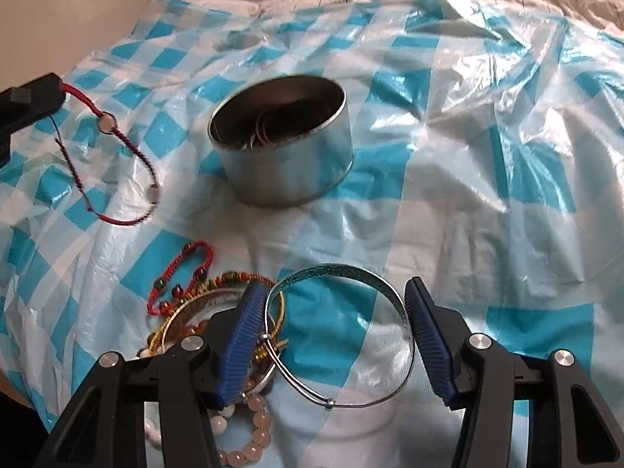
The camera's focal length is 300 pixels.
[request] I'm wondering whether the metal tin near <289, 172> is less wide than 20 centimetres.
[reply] yes
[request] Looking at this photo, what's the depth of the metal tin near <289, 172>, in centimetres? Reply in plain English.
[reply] The metal tin near <289, 172> appears at a camera distance of 17.4 centimetres.
